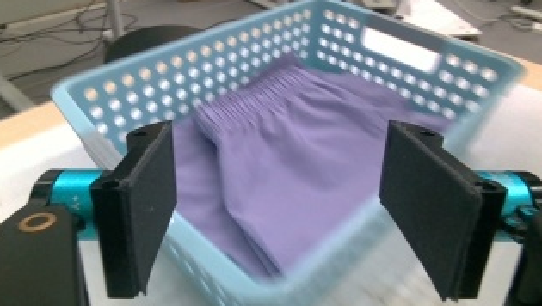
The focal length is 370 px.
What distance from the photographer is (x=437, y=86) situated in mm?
351

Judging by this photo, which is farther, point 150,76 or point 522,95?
point 522,95

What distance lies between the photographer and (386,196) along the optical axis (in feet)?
0.372

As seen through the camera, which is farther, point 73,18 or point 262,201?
point 73,18

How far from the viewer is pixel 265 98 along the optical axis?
1.130 feet

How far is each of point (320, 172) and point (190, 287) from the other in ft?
0.427

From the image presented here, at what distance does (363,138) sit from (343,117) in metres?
0.027

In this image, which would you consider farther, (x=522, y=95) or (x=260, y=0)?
(x=260, y=0)

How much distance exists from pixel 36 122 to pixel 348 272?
0.331 meters

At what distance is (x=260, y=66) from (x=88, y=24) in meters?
2.072

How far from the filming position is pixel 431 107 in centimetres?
36.1

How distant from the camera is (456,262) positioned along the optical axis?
0.256 feet

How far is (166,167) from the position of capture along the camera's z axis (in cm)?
9.5

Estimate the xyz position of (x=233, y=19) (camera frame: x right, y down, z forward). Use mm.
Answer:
(-228, -799, 2207)

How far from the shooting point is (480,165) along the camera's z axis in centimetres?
33.8

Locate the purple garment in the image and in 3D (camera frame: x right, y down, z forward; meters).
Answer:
(286, 171), at (0.011, 0.014, 0.292)

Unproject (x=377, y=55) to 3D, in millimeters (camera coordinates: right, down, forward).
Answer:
(106, -98, 380)

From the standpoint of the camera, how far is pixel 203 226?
25.4cm
